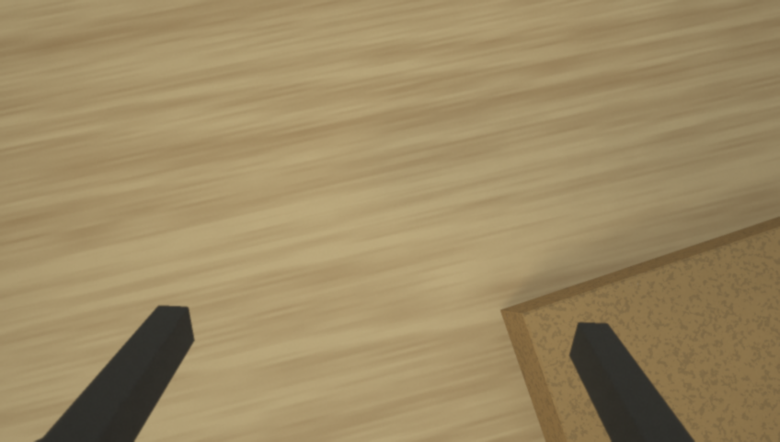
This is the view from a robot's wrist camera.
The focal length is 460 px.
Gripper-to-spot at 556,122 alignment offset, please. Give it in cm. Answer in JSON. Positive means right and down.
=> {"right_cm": 7.6, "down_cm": -2.1}
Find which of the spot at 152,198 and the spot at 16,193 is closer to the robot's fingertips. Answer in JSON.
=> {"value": "spot at 152,198"}
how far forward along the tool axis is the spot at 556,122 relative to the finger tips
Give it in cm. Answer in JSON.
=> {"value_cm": 12.2}
